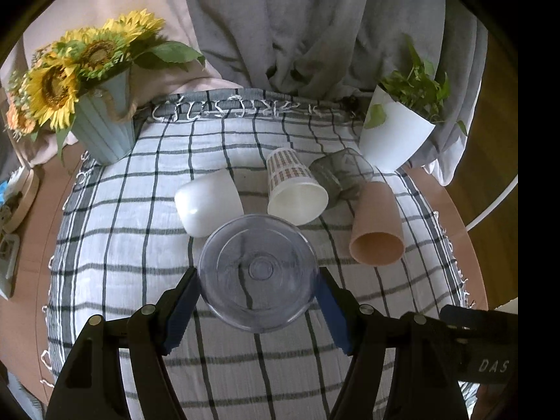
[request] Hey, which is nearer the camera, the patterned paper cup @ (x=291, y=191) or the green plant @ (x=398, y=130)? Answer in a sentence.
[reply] The closer one is the patterned paper cup.
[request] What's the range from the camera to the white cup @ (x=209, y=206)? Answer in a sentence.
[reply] It's about 197 millimeters away.
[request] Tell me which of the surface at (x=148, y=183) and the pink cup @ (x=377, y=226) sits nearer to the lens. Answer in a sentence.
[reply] The pink cup @ (x=377, y=226) is the nearer one.
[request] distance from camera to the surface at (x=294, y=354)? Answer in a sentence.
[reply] It's roughly 174 millimeters from the lens.
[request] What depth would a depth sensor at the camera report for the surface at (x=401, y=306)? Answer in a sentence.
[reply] It's about 205 millimeters away.
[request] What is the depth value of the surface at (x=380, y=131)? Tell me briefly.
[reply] Maybe 295 millimeters.
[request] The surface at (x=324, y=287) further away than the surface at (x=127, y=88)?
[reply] No.
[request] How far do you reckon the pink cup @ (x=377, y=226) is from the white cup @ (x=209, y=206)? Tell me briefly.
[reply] Around 184 millimeters, point to point.
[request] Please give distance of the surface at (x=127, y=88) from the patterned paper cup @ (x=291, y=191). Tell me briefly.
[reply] Just about 301 millimeters.
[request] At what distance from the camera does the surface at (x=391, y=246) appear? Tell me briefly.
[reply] Maybe 215 millimeters.
